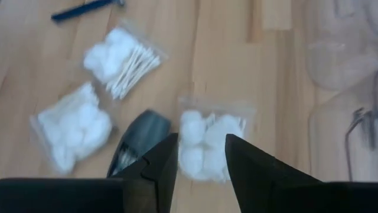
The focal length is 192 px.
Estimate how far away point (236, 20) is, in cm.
27.9
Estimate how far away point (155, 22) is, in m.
0.286
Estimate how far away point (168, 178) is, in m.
0.077
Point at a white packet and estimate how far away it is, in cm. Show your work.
Position in the image: (206, 142)
Endpoints: (204, 181), (217, 104)
Span in pixels = √((217 − 204)² + (181 − 104)²) = 78 px
Physical span ≈ 9.4 cm
Depth = focal length × physical span ÷ span in pixels = 192 × 9.4 ÷ 78 = 23.1 cm
